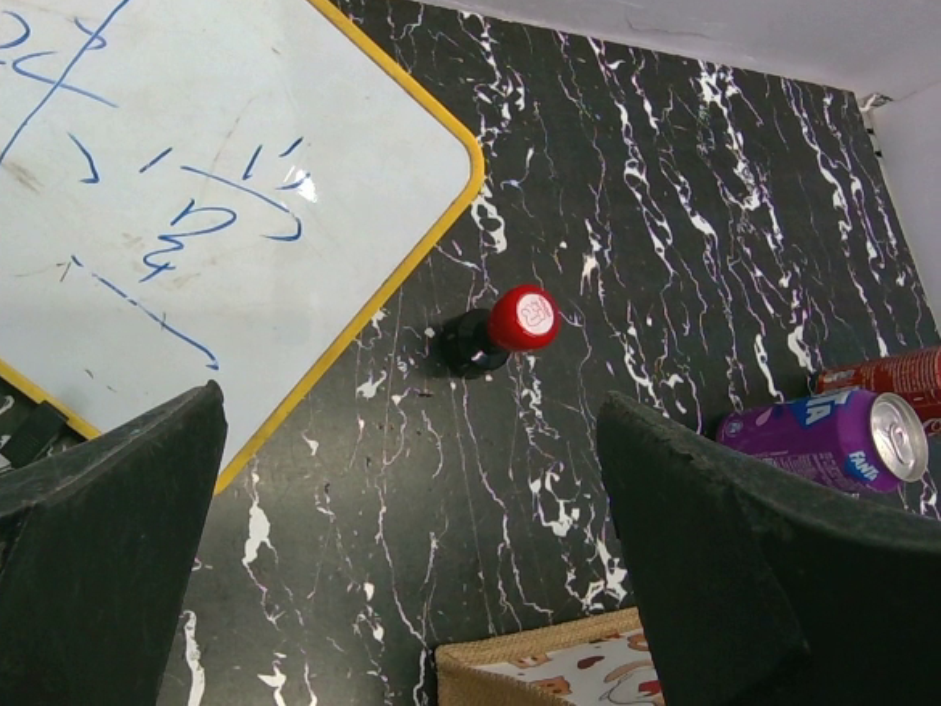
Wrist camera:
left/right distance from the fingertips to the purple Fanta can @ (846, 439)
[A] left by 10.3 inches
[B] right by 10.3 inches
[B] right by 10.3 inches
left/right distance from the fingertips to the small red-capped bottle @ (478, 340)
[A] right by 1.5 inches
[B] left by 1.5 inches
[A] right by 1.5 inches
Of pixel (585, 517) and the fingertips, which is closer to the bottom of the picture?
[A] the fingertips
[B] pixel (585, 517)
[B] pixel (585, 517)
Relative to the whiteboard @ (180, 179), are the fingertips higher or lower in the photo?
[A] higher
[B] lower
[B] lower
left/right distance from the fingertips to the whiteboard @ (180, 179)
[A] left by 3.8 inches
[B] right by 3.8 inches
[A] left by 3.8 inches
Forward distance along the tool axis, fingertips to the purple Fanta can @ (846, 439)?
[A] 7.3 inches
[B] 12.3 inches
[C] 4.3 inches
[C] 4.3 inches
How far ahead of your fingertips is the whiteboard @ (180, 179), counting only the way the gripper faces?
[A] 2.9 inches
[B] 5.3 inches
[B] 5.3 inches
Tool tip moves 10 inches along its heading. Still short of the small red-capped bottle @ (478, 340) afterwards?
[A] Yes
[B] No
[B] No
